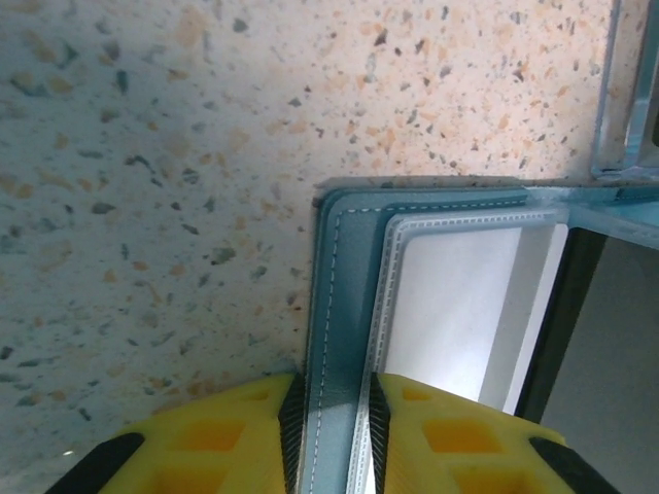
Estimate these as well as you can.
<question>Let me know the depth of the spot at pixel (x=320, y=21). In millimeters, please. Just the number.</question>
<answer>66</answer>
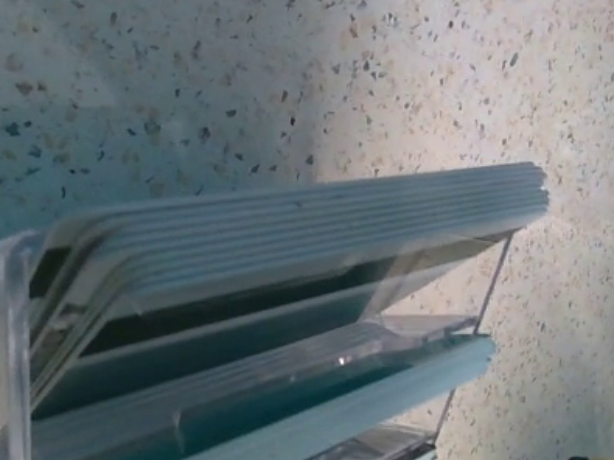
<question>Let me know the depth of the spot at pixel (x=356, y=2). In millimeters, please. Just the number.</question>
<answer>169</answer>
